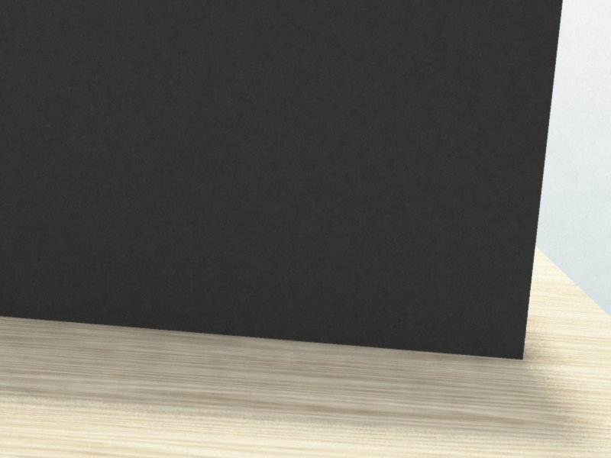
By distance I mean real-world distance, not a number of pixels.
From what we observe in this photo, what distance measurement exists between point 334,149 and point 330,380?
11.1 cm

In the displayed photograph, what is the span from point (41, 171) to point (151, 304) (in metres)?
0.08

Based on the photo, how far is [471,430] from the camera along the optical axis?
1.847 ft

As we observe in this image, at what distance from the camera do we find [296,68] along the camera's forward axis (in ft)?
2.18

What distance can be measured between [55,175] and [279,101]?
10.6 cm

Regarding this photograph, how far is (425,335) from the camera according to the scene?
0.68 m

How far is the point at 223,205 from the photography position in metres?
0.67

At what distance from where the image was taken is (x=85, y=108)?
26.24 inches

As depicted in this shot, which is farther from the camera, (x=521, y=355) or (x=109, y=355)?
(x=521, y=355)

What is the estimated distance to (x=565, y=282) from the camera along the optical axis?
35.22 inches

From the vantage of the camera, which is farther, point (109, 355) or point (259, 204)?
point (259, 204)

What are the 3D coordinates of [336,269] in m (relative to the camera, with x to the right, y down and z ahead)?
(0.014, 0.019, 0.678)

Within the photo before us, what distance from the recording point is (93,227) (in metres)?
0.68

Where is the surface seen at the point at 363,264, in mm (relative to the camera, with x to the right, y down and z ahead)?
(26, 16, 678)

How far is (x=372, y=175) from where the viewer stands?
2.203 feet

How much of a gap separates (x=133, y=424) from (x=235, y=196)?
165 mm

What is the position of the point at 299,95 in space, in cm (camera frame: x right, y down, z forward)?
(-0.3, -5.9, 66.6)

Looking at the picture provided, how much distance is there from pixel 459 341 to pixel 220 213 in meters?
0.12

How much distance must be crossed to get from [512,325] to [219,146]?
15.7 centimetres

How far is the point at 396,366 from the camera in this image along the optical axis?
65.2cm

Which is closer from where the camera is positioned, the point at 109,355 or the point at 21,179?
the point at 109,355
